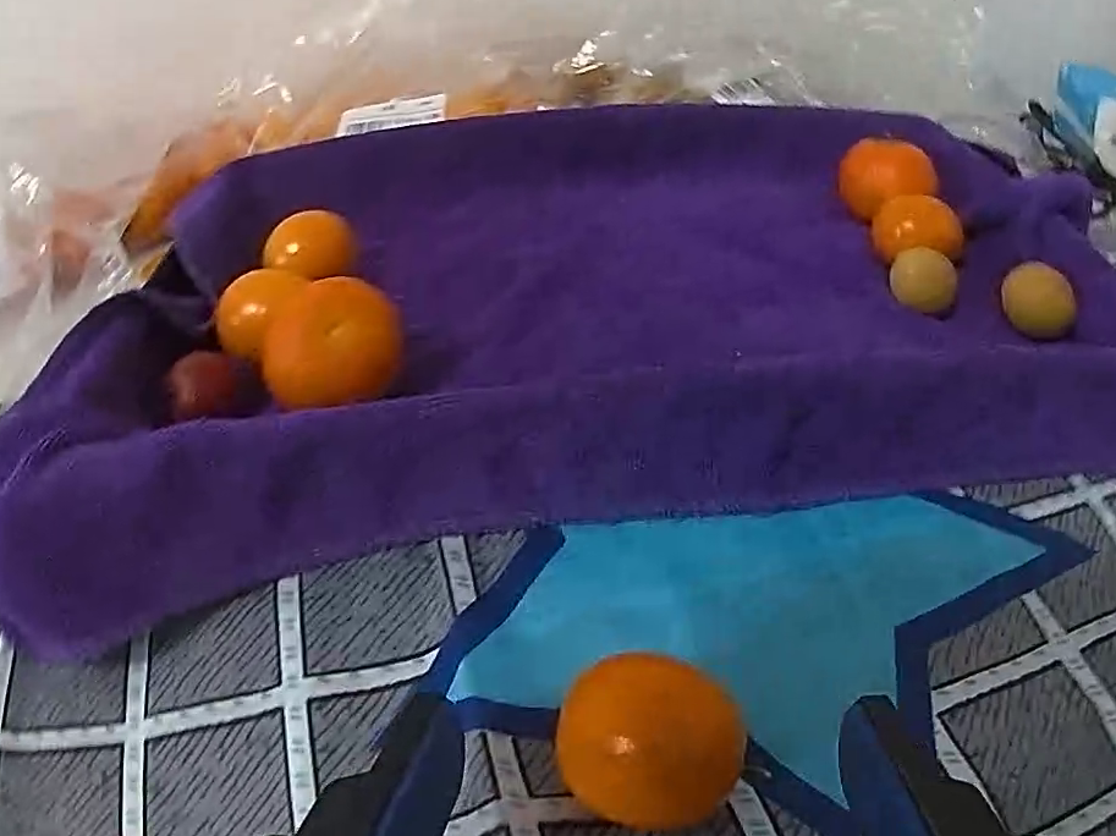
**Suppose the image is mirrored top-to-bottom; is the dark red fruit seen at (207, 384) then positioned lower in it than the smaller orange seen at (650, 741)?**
yes

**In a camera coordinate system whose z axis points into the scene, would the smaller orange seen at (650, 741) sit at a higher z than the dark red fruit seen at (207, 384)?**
no

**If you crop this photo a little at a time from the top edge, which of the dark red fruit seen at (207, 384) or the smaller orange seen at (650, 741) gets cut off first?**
the dark red fruit

